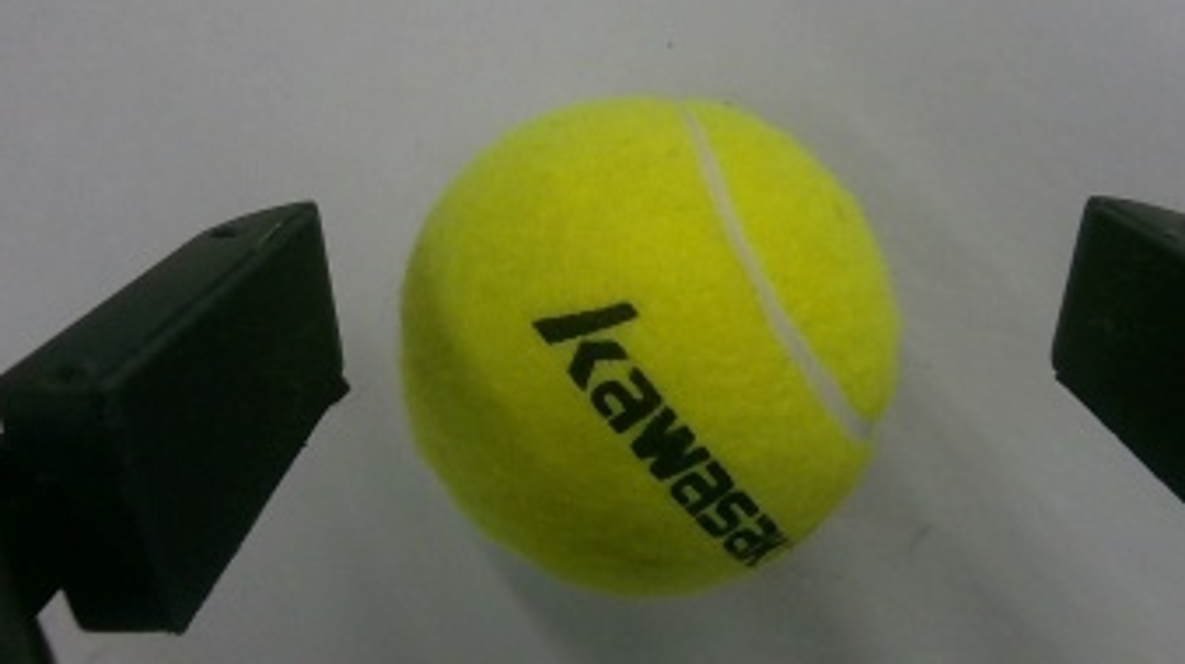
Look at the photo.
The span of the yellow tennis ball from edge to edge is 2.3 in.
